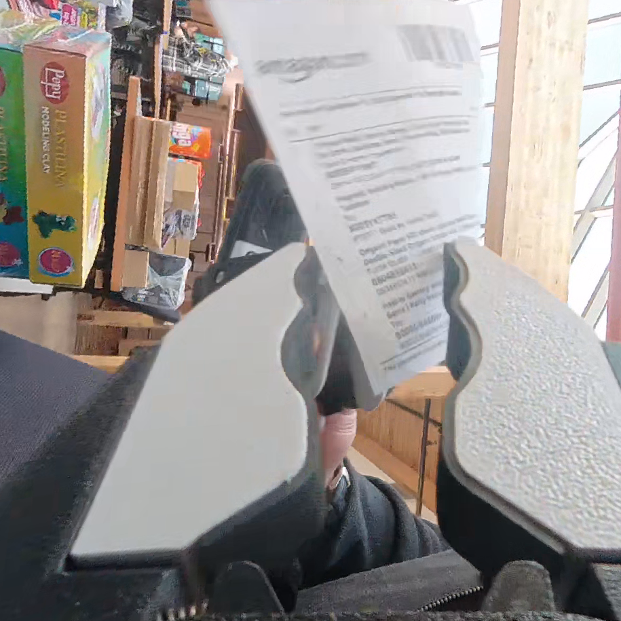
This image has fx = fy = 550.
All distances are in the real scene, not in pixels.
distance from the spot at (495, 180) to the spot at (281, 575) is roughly 350.9 centimeters
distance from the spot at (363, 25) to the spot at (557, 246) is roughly 374.2 centimeters
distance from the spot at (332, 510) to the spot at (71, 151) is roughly 37.6 centimeters
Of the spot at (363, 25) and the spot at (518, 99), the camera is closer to the spot at (363, 25).
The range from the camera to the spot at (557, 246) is 344.5 centimeters.
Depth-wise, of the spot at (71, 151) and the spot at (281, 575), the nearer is the spot at (281, 575).
